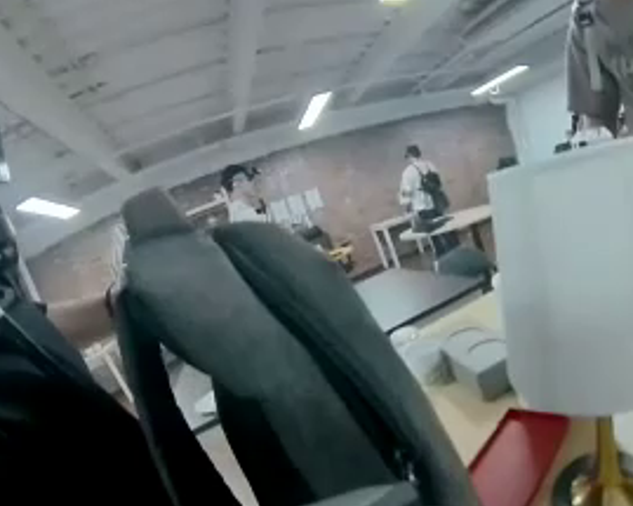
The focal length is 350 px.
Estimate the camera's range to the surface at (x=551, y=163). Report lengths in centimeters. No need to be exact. 18 centimeters
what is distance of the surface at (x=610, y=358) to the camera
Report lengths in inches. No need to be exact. 6 inches
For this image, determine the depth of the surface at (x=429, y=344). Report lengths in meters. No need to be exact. 0.67 meters
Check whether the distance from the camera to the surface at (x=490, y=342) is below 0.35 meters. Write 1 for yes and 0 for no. 0
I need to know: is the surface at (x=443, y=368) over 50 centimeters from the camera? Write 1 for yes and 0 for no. 1
